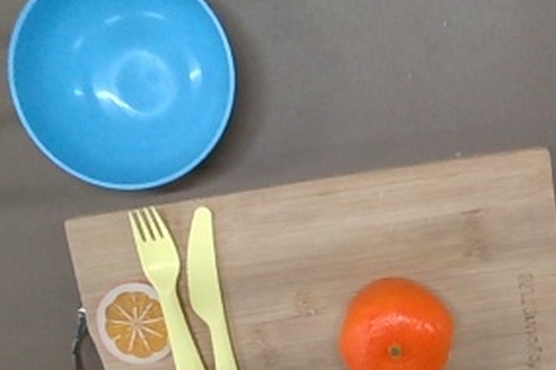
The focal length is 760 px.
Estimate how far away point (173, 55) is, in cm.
48.5
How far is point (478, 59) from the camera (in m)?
0.51
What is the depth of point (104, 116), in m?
0.49
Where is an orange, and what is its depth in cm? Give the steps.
Location: (396, 335)
Edge pixels: (344, 323), (450, 350)
Size in the image = √((450 − 344)² + (350 − 323)²) = 109 px
Real size ≈ 6.9 cm
Distance from the camera = focal length × real size ÷ size in the image = 760 × 6.9 ÷ 109 = 48.1 cm
